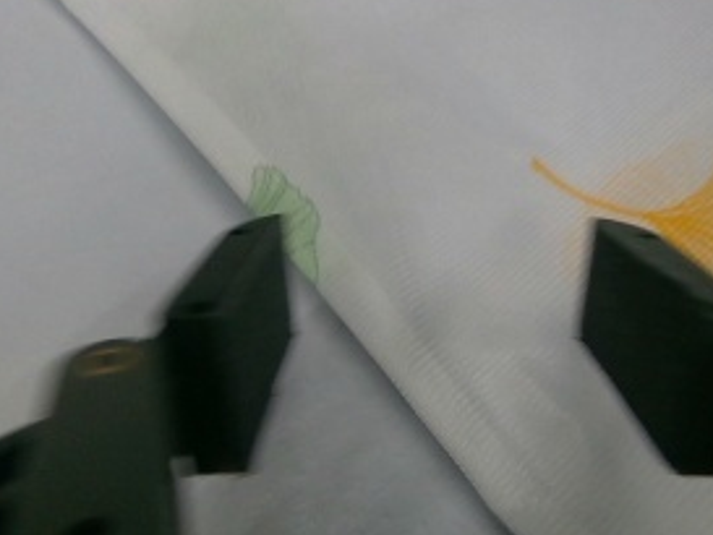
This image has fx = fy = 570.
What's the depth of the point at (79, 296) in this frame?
5.2 in

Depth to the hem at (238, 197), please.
5.4 in

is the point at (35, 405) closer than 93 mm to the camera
no

